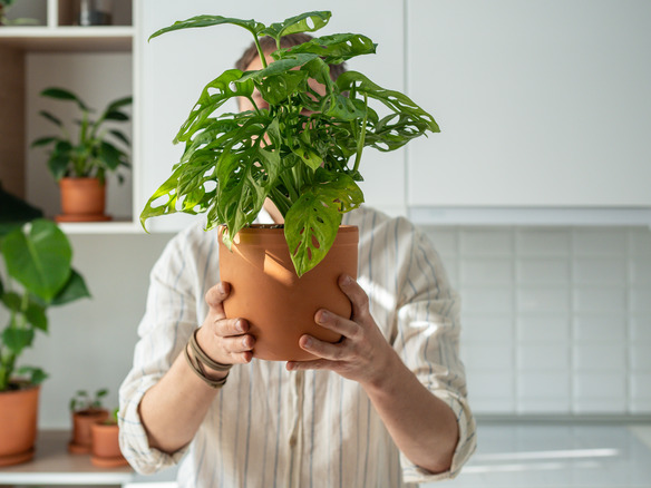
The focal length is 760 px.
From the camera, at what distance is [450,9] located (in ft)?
5.75

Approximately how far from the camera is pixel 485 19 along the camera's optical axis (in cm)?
176

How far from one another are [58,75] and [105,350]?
0.78 m

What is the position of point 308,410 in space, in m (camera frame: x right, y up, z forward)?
(-0.03, -0.25, 1.16)

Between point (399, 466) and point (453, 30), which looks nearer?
point (399, 466)

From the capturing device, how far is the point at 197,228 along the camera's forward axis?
121 cm

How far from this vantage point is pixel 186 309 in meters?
1.15

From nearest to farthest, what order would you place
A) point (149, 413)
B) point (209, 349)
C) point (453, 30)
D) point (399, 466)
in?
point (209, 349)
point (149, 413)
point (399, 466)
point (453, 30)

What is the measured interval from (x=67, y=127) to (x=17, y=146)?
15 centimetres

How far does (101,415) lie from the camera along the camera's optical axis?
1.92 meters

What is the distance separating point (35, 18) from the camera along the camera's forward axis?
2.03 meters

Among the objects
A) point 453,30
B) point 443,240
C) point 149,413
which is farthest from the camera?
point 443,240

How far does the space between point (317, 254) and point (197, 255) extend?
0.61 meters

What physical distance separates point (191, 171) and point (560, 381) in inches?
69.9

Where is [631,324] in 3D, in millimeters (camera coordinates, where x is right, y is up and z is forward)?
(847, -224, 2168)

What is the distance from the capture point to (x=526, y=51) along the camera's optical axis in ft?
5.79

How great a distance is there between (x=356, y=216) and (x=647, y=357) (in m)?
1.32

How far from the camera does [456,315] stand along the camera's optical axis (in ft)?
3.87

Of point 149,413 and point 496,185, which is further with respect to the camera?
point 496,185

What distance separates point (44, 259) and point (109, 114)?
1.26ft

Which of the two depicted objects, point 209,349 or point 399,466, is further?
point 399,466

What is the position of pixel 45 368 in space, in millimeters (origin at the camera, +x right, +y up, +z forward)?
(-797, -354, 2133)

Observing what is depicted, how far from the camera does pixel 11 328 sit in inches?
68.2
